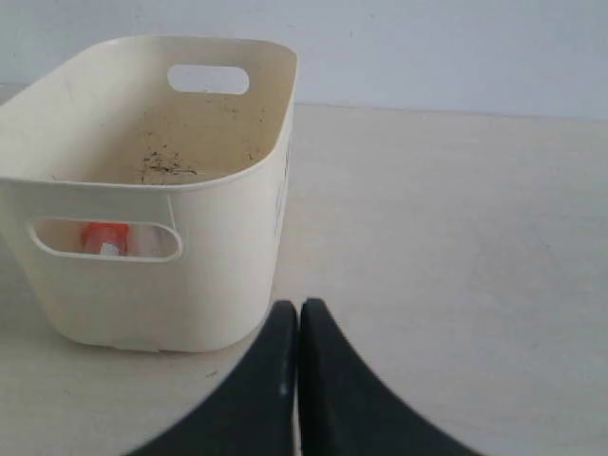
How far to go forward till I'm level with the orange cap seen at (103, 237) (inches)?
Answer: Still 10.3in.
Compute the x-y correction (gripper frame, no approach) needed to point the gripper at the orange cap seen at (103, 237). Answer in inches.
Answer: Go 6.4in left and 3.4in down.
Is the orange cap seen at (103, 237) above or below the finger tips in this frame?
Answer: The orange cap seen at (103, 237) appears above the finger tips in the frame.
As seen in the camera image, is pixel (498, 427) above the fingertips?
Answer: No.
